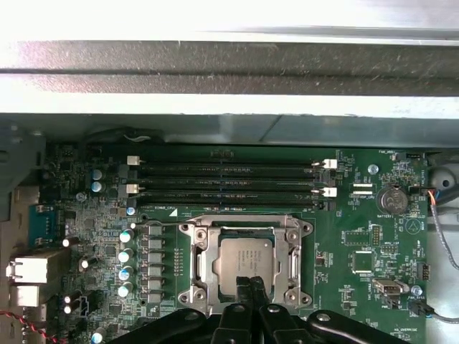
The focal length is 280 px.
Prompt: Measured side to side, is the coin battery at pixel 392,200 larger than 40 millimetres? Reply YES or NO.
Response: NO

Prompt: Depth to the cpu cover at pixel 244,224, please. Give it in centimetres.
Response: 21.8 centimetres or so.

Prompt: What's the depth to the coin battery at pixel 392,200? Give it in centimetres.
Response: It's about 21.6 centimetres away.

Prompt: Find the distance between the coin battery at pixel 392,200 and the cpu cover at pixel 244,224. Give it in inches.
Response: That's roughly 4.5 inches.

